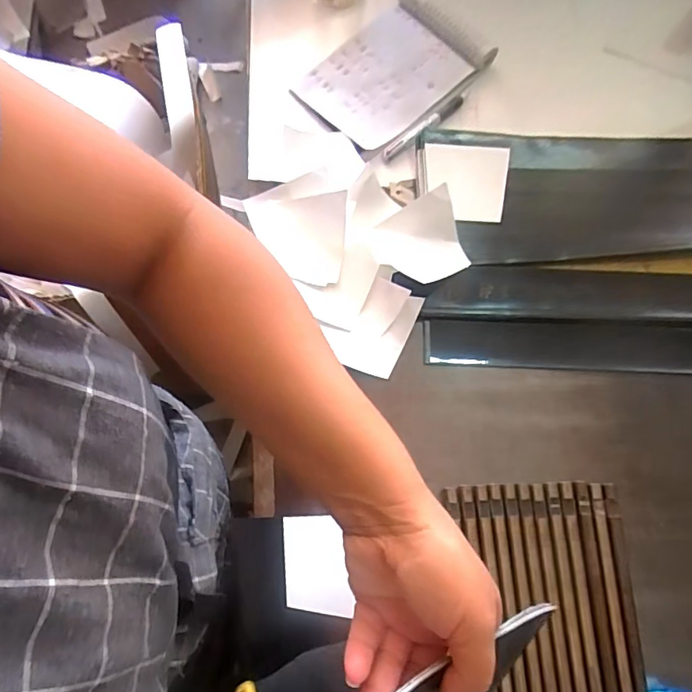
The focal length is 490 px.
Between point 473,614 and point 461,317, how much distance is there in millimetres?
364

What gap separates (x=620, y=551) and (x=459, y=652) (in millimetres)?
322

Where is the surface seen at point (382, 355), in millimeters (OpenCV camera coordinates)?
(34, 15, 528)

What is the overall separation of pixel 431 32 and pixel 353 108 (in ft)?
0.460

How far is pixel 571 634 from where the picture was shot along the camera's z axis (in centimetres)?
43.7

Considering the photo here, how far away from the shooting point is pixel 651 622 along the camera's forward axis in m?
0.458

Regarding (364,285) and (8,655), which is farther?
(364,285)

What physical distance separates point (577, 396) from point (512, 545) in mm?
170

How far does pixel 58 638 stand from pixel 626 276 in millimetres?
611

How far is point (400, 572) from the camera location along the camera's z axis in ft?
0.766

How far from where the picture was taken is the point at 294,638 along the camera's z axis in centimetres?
40.7

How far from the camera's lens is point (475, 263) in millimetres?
570

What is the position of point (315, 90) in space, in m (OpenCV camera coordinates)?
(-0.046, -0.314, 0.667)

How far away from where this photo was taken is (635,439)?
517mm

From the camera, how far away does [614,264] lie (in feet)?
1.915

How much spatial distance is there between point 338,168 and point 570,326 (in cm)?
30.2

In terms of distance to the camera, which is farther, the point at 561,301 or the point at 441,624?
the point at 561,301

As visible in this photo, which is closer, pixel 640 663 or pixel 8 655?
pixel 8 655

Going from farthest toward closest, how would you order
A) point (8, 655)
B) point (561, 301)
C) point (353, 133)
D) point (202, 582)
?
1. point (353, 133)
2. point (561, 301)
3. point (202, 582)
4. point (8, 655)

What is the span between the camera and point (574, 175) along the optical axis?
63.5 cm

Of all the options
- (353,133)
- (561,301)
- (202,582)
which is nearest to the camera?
(202,582)

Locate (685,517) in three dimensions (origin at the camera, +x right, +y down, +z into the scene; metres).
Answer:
(0.320, 0.170, 0.495)

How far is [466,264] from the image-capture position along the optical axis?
22.32 inches
